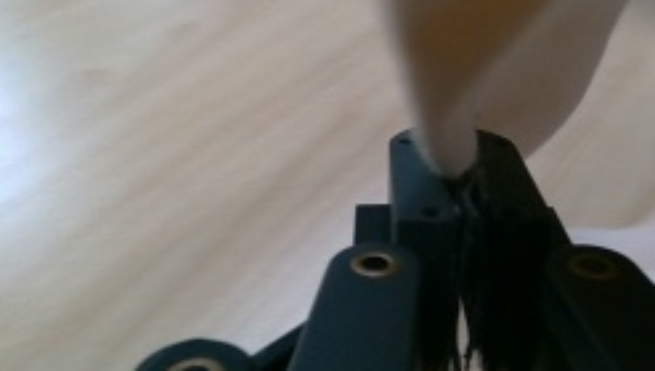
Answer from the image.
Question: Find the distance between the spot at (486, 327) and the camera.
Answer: Roughly 3.1 in

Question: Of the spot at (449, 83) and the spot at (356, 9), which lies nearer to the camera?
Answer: The spot at (449, 83)

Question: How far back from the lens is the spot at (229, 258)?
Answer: Roughly 7.1 in

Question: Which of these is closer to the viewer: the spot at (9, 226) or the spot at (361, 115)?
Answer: The spot at (9, 226)

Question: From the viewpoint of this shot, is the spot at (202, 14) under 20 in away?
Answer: Yes

